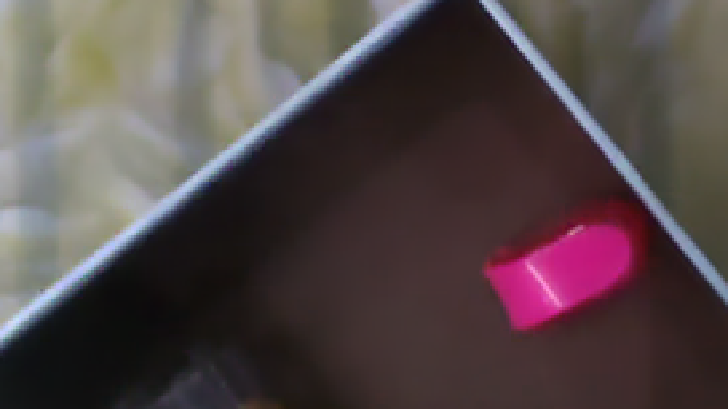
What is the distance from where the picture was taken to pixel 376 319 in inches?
12.60

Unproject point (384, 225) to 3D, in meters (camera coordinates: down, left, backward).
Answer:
(0.006, -0.005, -0.317)

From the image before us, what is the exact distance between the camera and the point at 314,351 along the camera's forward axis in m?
0.32

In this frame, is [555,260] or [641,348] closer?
[555,260]

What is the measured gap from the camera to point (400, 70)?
0.31 metres

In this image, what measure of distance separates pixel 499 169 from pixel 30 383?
125 millimetres

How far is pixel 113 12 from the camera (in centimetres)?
31.9

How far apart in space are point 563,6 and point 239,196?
0.10m

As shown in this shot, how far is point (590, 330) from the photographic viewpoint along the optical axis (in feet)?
1.03

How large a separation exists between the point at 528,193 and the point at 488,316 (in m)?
0.03

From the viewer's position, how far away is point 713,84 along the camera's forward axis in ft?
0.99

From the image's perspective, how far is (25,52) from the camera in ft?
1.06

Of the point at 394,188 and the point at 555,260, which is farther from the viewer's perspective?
the point at 394,188

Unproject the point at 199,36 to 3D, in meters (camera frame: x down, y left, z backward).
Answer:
(-0.043, 0.042, -0.318)

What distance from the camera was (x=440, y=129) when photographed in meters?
0.31

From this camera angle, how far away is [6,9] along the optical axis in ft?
1.06

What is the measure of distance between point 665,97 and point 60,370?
168 millimetres

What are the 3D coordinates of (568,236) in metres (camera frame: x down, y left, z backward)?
(0.008, -0.047, -0.275)

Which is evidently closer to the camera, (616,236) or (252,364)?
(616,236)

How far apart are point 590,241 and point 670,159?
4.8 centimetres

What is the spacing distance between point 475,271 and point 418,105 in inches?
1.79
